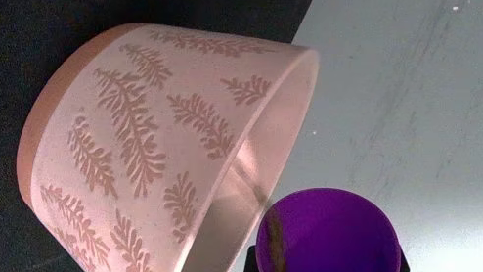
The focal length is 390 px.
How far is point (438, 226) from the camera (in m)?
0.683
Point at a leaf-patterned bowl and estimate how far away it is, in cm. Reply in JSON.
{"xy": [157, 140], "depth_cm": 11.3}
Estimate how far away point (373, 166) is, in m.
0.704
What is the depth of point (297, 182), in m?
0.717
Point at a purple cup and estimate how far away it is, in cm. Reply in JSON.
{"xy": [340, 243], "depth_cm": 16.4}
